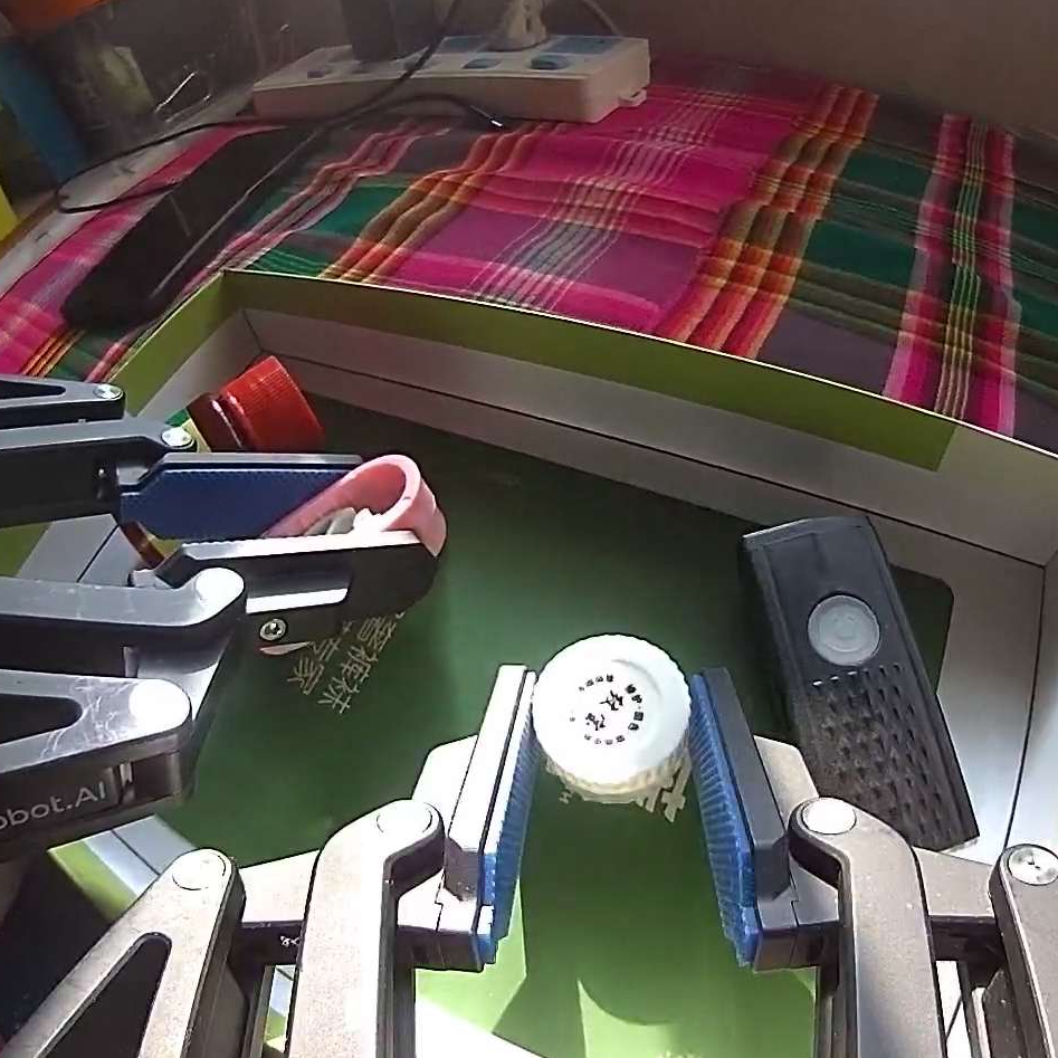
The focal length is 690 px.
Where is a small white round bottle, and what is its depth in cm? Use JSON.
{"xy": [611, 715], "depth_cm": 10.9}
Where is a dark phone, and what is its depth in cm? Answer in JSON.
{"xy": [188, 234], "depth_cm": 24.8}
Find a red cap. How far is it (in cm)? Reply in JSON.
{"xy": [256, 406], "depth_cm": 14.2}
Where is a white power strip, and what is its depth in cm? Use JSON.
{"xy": [456, 74], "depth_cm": 29.1}
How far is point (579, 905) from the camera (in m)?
0.11
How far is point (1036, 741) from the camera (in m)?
0.11
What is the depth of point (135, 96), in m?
0.36
